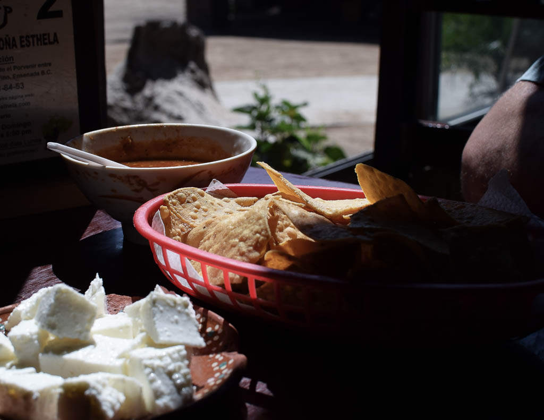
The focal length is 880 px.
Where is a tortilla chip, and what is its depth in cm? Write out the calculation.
Location: (315, 203)
Edges: (257, 162), (352, 213)
Apparent span = √((352 − 257)² + (213 − 162)²) = 108 px
Real span ≈ 6.5 cm
Distance from the camera = focal length × real span ÷ apparent span = 880 × 6.5 ÷ 108 = 53.0 cm
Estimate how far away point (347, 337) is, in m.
0.448
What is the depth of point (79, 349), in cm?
42.2
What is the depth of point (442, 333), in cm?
43.9
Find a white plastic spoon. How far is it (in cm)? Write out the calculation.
Location: (83, 155)
Edges: (47, 145), (128, 167)
Apparent span = √((128 − 47)² + (167 − 145)²) = 84 px
Real span ≈ 5.6 cm
Distance from the camera = focal length × real span ÷ apparent span = 880 × 5.6 ÷ 84 = 58.7 cm
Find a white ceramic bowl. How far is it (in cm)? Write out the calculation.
Location: (163, 179)
Edges: (75, 180), (256, 145)
Apparent span = √((256 − 75)² + (180 − 145)²) = 184 px
Real span ≈ 12.7 cm
Distance from the camera = focal length × real span ÷ apparent span = 880 × 12.7 ÷ 184 = 60.7 cm
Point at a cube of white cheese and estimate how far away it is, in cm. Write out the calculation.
Location: (88, 357)
Edges: (40, 366), (143, 344)
Apparent span = √((143 − 40)² + (366 − 344)²) = 105 px
Real span ≈ 5.0 cm
Distance from the camera = focal length × real span ÷ apparent span = 880 × 5.0 ÷ 105 = 41.9 cm
